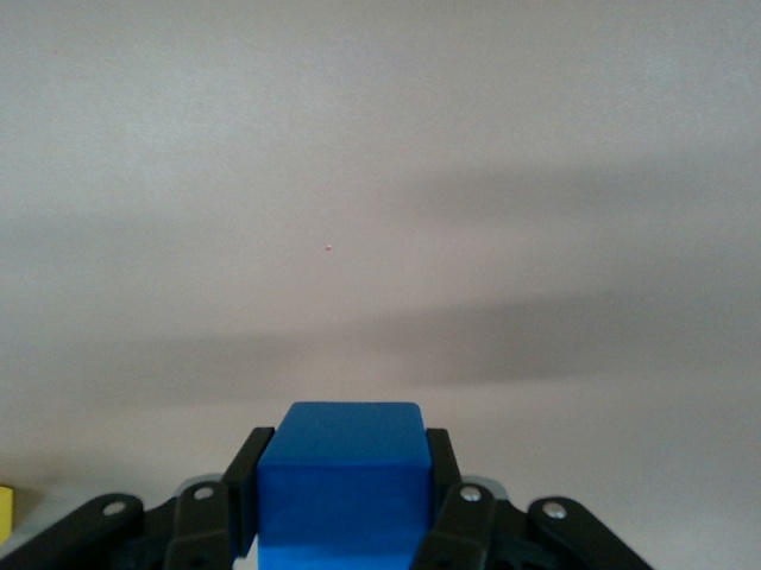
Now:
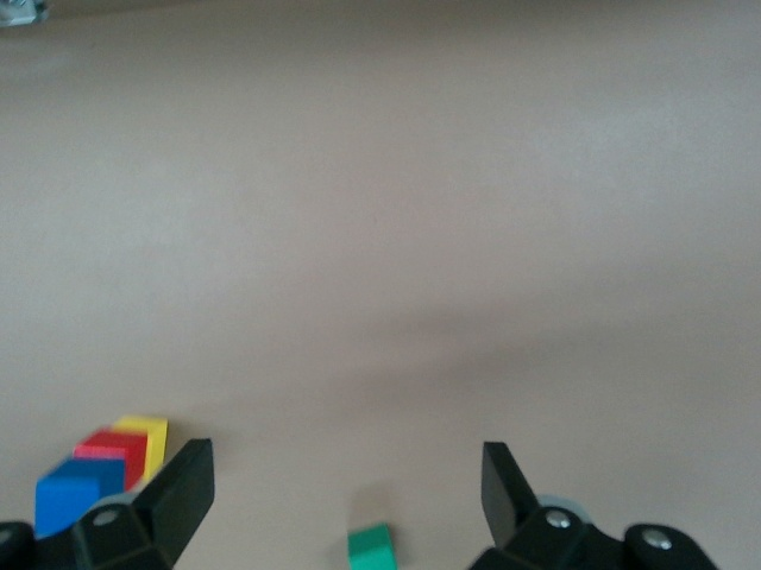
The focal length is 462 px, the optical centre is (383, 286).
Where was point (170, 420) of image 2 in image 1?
[14, 485]
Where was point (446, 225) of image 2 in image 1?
[449, 269]
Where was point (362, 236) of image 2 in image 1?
[298, 271]
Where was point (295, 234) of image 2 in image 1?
[186, 254]
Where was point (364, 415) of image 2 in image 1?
hidden
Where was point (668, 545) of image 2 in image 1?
on the gripper
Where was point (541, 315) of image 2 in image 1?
[586, 429]
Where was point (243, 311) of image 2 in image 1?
[106, 361]
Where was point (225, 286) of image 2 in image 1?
[77, 321]
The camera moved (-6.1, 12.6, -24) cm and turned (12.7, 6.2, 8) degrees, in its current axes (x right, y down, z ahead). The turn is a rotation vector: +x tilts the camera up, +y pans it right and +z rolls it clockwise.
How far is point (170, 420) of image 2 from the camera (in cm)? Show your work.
In image 1: (14, 485)
Lens distortion: small
Without the rotation = (14, 485) rotated by (-12.7, -6.2, -8) degrees = (-98, 725)
Shift in y = 725 - 420 = 305 px
Pixels from centre = 725 - 286 = 439 px
Depth = (focal length * move down - pixels from centre * move ahead) / shift = (462 * 12.6 - 439 * (-24)) / 305 = (5821.2 - (-10536)) / 305 = 16357.2 / 305 = 53.6 cm
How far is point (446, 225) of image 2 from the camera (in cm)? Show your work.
In image 1: (449, 269)
Lens distortion: small
Without the rotation = (449, 269) rotated by (-12.7, -6.2, -8) degrees = (403, 366)
Shift in y = 366 - 225 = 141 px
Pixels from centre = 366 - 286 = 80 px
Depth = (focal length * move down - pixels from centre * move ahead) / shift = (462 * 12.6 - 80 * (-24)) / 141 = (5821.2 - (-1920)) / 141 = 7741.2 / 141 = 54.9 cm
